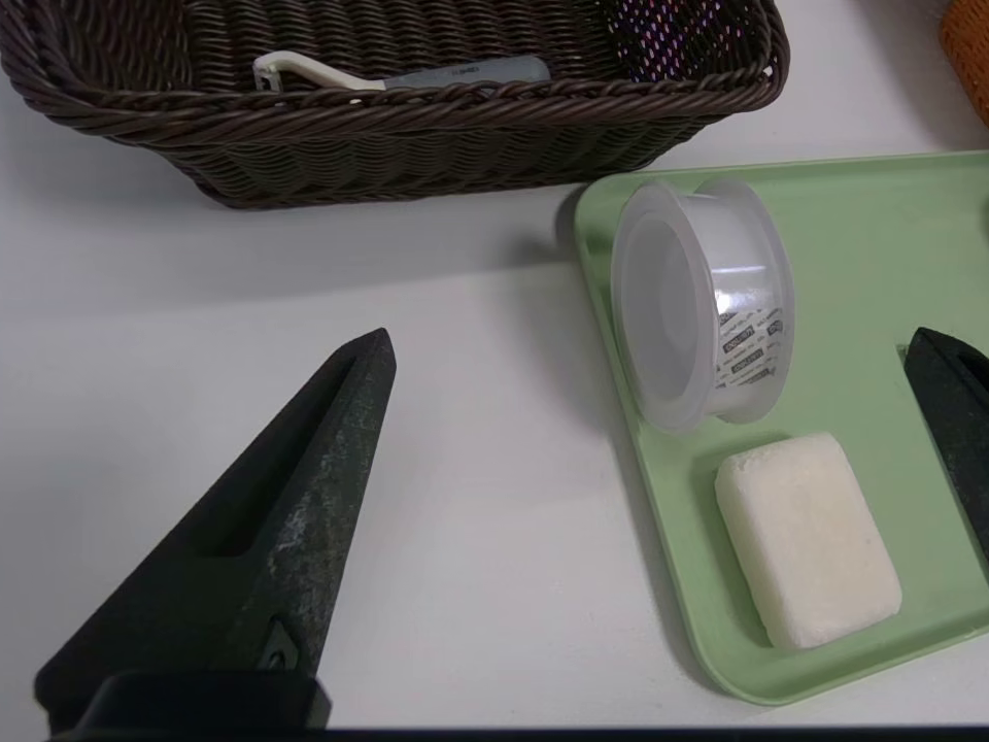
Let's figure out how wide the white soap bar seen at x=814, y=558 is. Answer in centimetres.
6.3 centimetres
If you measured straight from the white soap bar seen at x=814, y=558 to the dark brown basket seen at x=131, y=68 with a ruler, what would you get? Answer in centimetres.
Estimated: 35.3 centimetres.
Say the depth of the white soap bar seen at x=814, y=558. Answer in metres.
The camera is 0.282 metres from the white soap bar seen at x=814, y=558.
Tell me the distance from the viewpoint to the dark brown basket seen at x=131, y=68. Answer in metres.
The dark brown basket seen at x=131, y=68 sits about 0.275 metres away.
